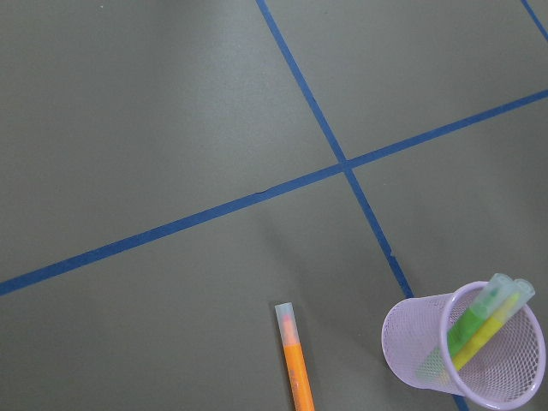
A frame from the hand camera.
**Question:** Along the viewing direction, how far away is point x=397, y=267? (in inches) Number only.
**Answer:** 15.8

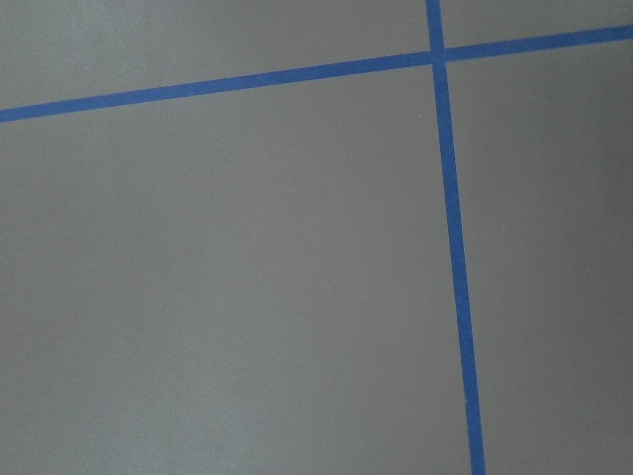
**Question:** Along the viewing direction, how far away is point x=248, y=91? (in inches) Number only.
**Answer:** 14.1

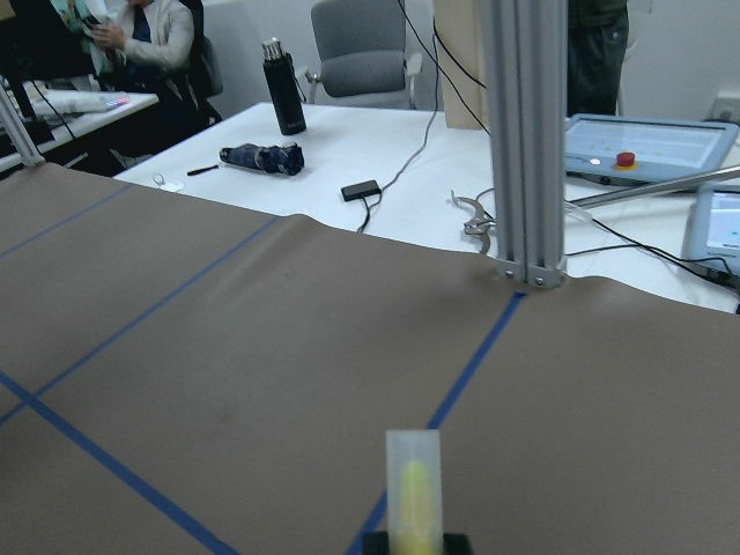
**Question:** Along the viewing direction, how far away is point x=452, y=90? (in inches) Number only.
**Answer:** 47.2

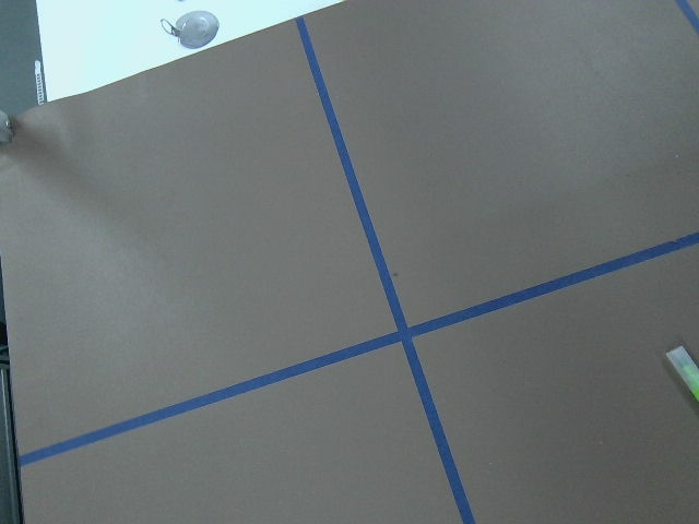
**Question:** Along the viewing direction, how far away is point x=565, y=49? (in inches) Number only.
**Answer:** 21.8

